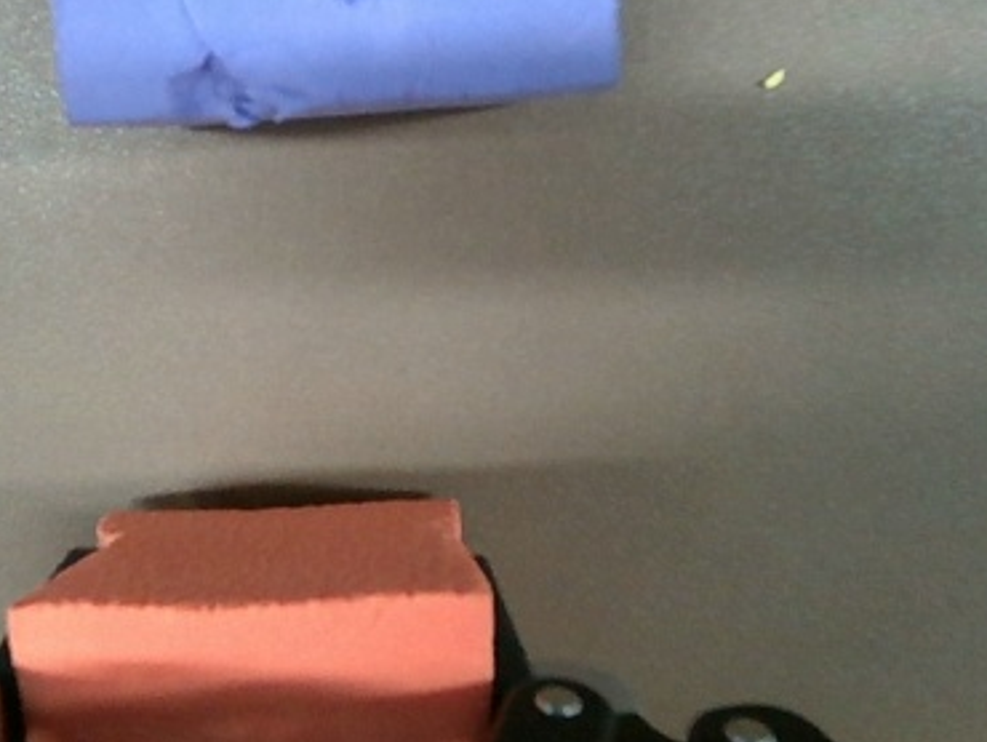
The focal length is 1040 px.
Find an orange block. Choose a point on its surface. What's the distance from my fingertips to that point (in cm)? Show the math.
Where the fingertips would meet: pixel (276, 645), depth ≈ 16.4 cm
Orange block: pixel (254, 684), depth ≈ 12.1 cm
Forward = object depth - fingertip depth = 12.1 - 16.4 = -4.3 cm
Right of the fingertips ≈ 0.0 cm
Down from the fingertips ≈ -1.2 cm
Total distance = sqrt(forward^2 + right^2 + down^2) = sqrt((-4.3)^2 + 0.0^2 + (-1.2)^2) = 4.5 cm
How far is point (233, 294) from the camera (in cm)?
17.5
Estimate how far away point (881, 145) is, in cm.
16.8
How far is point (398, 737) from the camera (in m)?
0.120
